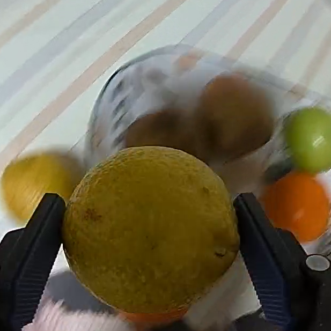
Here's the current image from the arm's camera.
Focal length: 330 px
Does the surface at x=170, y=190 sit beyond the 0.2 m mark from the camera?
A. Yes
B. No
B
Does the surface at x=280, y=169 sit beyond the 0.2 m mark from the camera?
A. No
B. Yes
B
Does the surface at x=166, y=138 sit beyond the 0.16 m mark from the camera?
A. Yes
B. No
A
